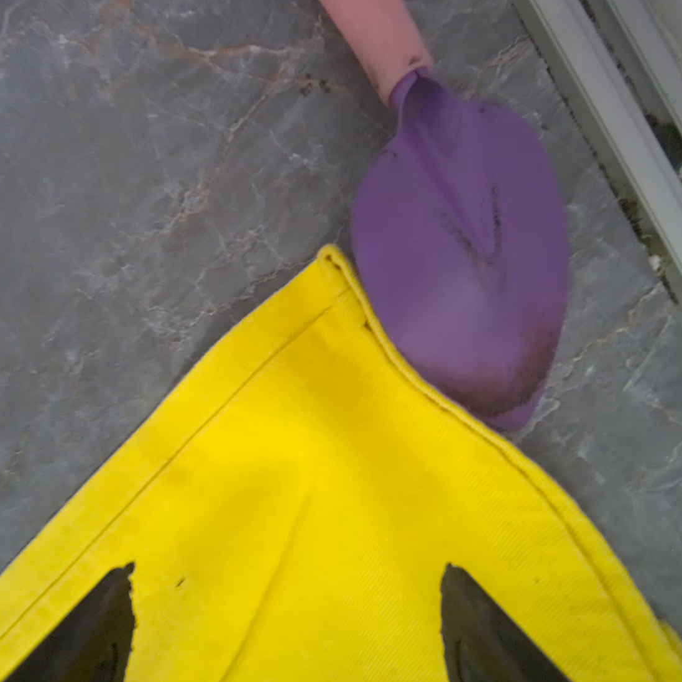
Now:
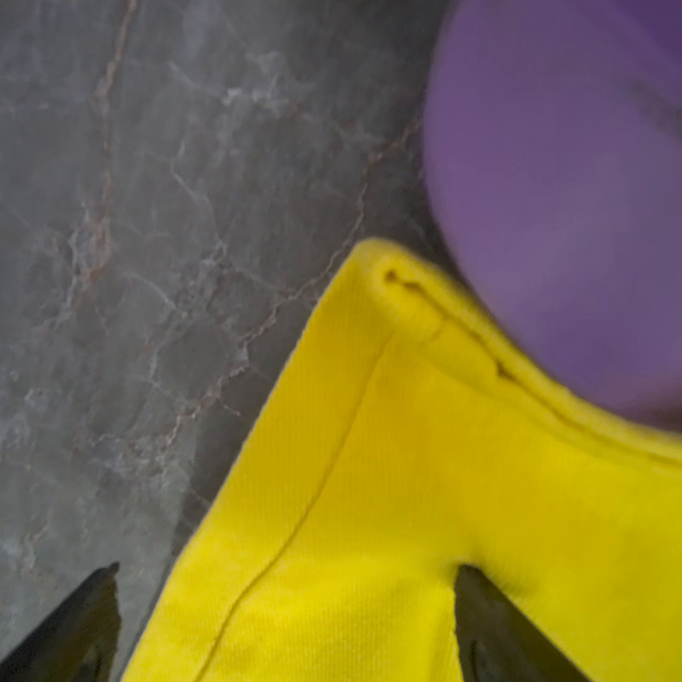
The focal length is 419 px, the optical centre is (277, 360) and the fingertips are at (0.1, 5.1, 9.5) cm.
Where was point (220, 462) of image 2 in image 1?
[214, 347]
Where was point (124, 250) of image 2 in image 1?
[211, 209]
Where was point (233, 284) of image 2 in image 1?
[260, 249]
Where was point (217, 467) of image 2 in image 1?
[208, 344]
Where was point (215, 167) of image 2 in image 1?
[273, 187]
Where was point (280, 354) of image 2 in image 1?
[268, 293]
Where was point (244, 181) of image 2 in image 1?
[284, 199]
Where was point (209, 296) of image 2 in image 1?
[245, 250]
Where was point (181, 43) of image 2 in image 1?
[279, 123]
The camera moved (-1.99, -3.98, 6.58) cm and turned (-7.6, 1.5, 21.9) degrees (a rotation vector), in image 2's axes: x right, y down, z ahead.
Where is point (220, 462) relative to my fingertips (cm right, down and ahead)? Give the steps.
Match in image 1: (214, 347)
Lens distortion: small
With the camera's turn undone = (214, 347) rotated by (7.6, -1.5, -21.9) degrees = (191, 319)
Parallax in y = 319 - 462 = -143 px
Pixels from centre = 319 - 360 = -41 px
Depth = (focal length · move down - pixels from centre · move ahead) / parallax = (419 · (-3.98) - (-41) · 6.58) / (-143) = (-1667.62 - (-269.78)) / (-143) = -1397.84 / (-143) = 9.8 cm
Right of the camera ≈ -1.3 cm
Down from the camera ≈ 2.2 cm
Offset = (right, down, depth) - fingertips = (-1.3, 2.2, 9.8) - (0.1, 5.1, 9.5) = (-1.4, -2.9, 0.3) cm
Would the fingertips close on that exact spot? no
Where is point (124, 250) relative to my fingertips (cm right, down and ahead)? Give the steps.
Match in image 1: (211, 209)
Lens distortion: small, but non-square pixels can throw off triangulation
Depth ≈ 9.3 cm
Right of the camera = (x - centre x) · depth / focal length = (124 - 277) · 9.3 / 419 = -3.4 cm
Down from the camera = (y - centre y) · depth / focal length = (250 - 360) · 9.3 / 419 = -2.4 cm
Offset = (right, down, depth) - fingertips = (-3.4, -2.4, 9.3) - (0.1, 5.1, 9.5) = (-3.5, -7.5, -0.2) cm
Would the fingertips close on that exact spot? no
